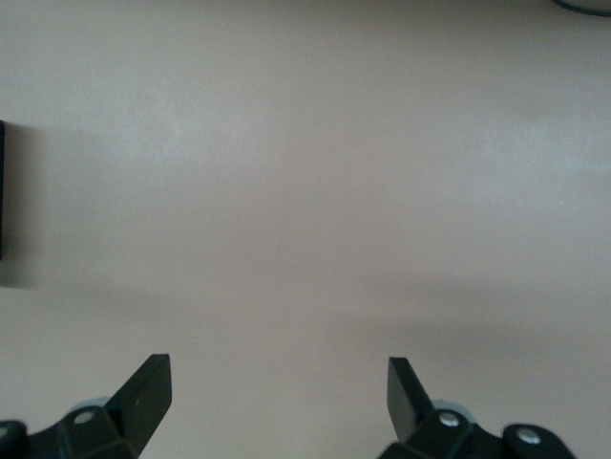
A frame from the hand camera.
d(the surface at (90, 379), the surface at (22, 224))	26.6 cm
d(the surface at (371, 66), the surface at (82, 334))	60.7 cm
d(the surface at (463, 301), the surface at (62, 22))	72.5 cm
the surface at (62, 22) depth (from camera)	52.9 cm
